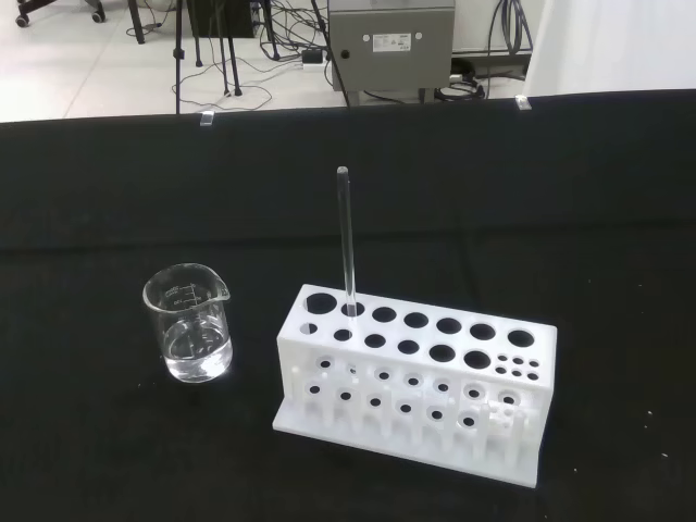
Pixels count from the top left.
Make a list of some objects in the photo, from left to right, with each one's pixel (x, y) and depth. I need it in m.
- glass beaker: [185, 302]; 0.650 m
- clear plastic clip: [207, 116]; 1.044 m
- glass stirring rod: [343, 174]; 0.467 m
- gray metal box: [377, 45]; 2.386 m
- white test tube rack: [467, 392]; 0.541 m
- black cable: [473, 90]; 2.705 m
- clear plastic clip: [522, 101]; 1.059 m

